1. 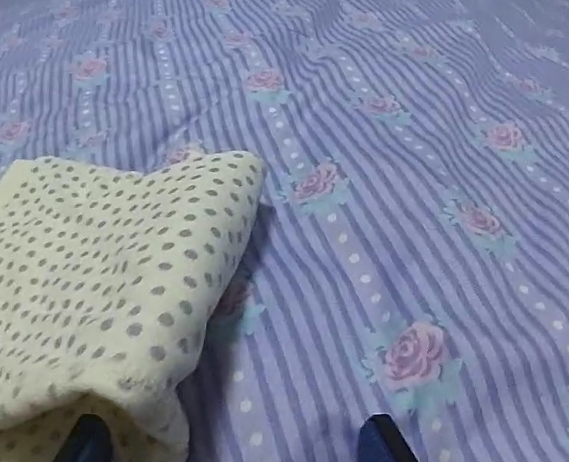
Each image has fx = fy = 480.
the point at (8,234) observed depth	0.167 meters
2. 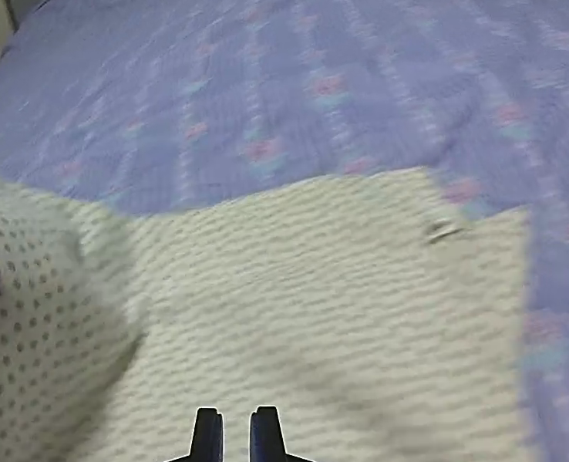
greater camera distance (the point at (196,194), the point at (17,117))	The point at (17,117)
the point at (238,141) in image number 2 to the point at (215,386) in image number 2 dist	0.172 meters
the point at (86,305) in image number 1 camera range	0.128 meters
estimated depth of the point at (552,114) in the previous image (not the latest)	0.217 meters
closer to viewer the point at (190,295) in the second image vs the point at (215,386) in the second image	The point at (215,386) in the second image
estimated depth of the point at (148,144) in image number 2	0.326 meters
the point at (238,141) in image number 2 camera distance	0.294 meters
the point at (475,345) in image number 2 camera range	0.156 meters
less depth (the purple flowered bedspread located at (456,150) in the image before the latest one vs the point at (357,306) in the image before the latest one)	The point at (357,306) in the image before the latest one
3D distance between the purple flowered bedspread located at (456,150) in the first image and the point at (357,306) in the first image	0.095 meters
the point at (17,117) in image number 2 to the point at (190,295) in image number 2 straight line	0.450 meters
